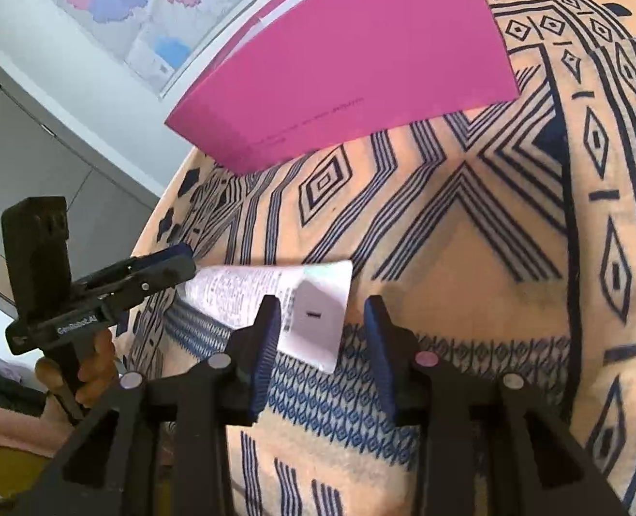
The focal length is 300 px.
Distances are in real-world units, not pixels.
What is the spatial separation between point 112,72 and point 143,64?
17.8 centimetres

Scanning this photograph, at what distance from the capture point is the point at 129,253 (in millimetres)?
1265

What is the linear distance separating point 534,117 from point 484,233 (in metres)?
0.076

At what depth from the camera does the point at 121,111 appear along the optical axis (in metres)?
0.802

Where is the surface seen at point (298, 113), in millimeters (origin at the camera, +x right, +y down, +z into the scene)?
(-15, -104, 199)

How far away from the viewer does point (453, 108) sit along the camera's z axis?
0.153 m

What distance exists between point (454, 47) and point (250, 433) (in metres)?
0.235

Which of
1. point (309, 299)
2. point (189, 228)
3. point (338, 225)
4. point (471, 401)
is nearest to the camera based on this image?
point (471, 401)

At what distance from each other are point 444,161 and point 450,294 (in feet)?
0.248

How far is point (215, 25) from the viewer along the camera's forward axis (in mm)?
404

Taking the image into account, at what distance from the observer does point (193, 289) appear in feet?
0.656

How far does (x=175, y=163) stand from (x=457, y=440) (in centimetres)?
123.0

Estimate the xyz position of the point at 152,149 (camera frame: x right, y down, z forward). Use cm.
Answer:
(-66.5, -41.9, 99.8)

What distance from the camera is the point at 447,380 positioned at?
0.231 feet

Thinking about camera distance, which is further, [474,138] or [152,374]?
[152,374]

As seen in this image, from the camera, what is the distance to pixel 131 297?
169 millimetres

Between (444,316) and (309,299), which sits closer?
(444,316)

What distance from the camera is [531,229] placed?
0.099 metres

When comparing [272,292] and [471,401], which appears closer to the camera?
[471,401]

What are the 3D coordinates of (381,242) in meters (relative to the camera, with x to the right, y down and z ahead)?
(0.032, -0.008, 0.150)

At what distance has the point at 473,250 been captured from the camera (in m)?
0.114

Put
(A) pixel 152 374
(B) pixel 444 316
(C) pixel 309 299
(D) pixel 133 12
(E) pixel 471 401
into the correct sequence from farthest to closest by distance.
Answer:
(D) pixel 133 12 > (A) pixel 152 374 > (C) pixel 309 299 > (B) pixel 444 316 > (E) pixel 471 401
